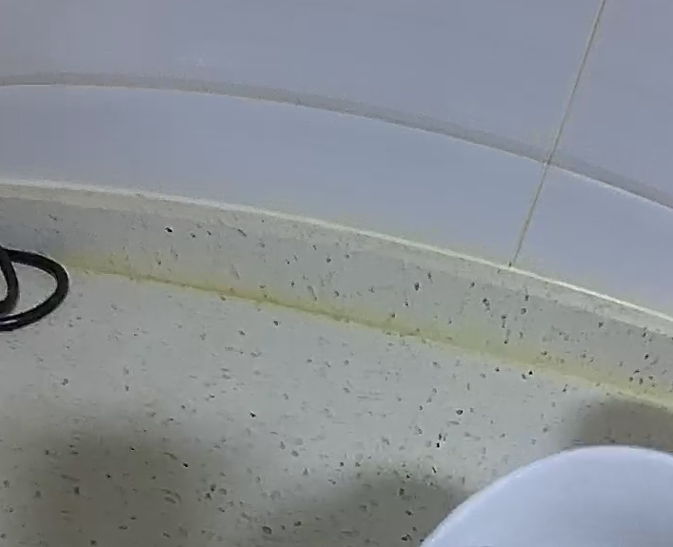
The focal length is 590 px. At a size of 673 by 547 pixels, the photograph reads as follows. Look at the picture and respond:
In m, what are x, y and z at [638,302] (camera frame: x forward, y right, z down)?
(0.259, 0.145, 0.009)

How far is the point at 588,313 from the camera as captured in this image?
0.253 meters

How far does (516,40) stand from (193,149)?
149 millimetres

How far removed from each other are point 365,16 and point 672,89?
13.1cm

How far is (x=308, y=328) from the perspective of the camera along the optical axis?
267 mm

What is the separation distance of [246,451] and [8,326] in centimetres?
13.4

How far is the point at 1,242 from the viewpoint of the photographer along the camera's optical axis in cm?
29.4

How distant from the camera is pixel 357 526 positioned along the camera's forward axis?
0.174 m

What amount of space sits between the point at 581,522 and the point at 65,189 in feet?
0.920

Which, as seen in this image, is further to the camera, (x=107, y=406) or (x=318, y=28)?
(x=318, y=28)

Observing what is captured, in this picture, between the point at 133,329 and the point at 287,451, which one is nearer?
the point at 287,451

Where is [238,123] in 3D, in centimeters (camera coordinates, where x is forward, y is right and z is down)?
(26.0, -4.5, -7.0)

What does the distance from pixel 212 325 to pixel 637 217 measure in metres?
0.197

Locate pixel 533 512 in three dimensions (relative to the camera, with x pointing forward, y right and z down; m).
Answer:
(0.116, 0.043, 0.052)

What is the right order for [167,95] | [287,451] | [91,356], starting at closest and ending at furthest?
[287,451] < [91,356] < [167,95]

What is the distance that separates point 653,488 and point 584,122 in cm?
16.7

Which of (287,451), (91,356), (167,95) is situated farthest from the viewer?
(167,95)

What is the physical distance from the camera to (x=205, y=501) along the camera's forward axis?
0.176m

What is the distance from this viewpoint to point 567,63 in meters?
0.221

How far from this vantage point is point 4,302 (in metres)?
0.249

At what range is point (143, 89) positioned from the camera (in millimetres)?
260

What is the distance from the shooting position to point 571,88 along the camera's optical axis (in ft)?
0.739

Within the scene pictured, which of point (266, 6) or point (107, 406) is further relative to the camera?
point (266, 6)
